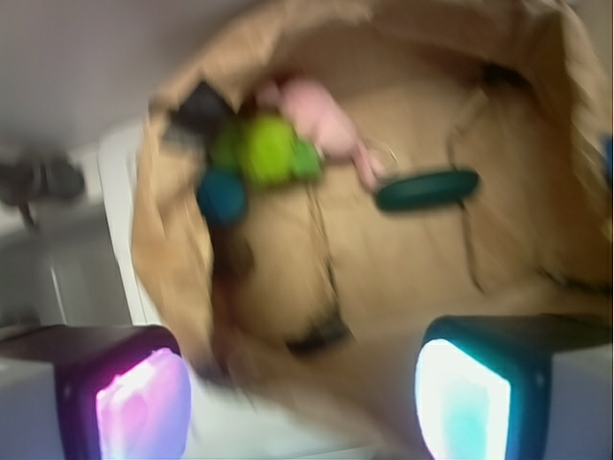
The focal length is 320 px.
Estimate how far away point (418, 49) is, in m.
0.211
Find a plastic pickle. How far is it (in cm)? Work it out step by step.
Position in the image: (427, 190)
Endpoints: (375, 198), (478, 182)
Span in the image = √((478 - 375)² + (198 - 182)²) = 104 px
Physical span ≈ 6.9 cm
Distance = focal length × physical span / span in the image = 320 × 6.9 / 104 = 21.2 cm
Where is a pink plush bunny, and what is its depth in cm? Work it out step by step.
Position in the image: (321, 119)
Endpoints: (270, 78), (384, 171)
Span in the image = √((384 - 270)² + (171 - 78)²) = 147 px
Physical span ≈ 10.1 cm
Distance = focal length × physical span / span in the image = 320 × 10.1 / 147 = 22.0 cm
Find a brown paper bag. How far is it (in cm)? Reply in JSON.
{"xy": [537, 144], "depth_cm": 21.5}
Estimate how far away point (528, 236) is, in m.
0.225
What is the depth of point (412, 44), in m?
0.206
